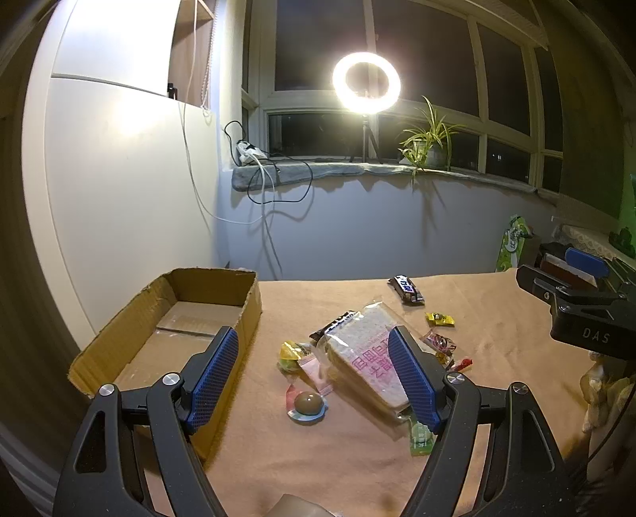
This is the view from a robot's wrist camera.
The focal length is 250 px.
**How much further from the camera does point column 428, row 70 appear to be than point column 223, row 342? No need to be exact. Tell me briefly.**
103 cm.

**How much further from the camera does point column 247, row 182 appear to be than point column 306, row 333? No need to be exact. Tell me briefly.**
41 cm.

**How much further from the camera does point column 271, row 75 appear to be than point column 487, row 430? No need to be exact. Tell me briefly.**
100 cm.

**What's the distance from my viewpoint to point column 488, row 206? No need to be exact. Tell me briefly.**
Roughly 78 cm from the viewpoint.

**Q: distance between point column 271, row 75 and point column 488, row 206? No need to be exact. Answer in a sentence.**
That's roughly 138 cm.

